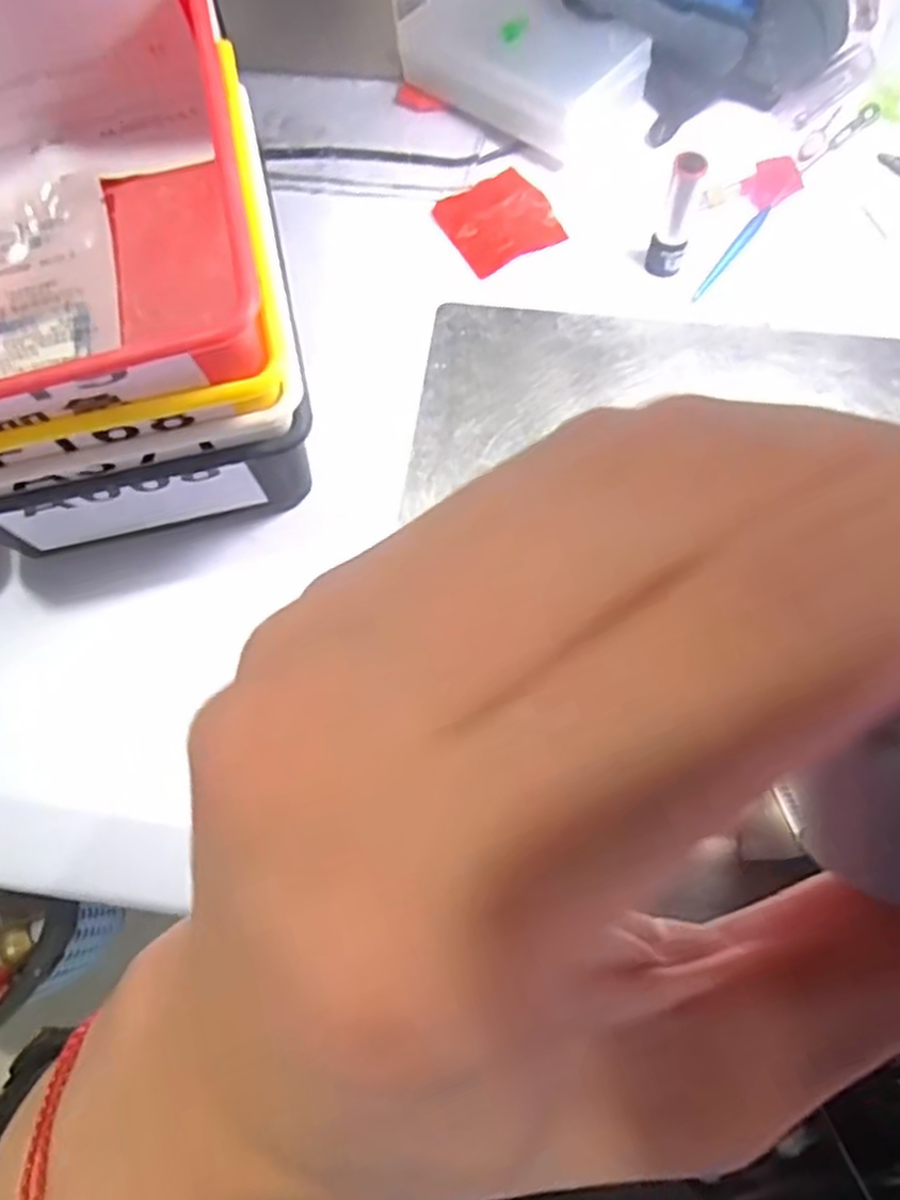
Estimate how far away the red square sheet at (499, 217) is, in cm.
40.4
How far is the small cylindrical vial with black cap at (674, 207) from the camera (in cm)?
36.4
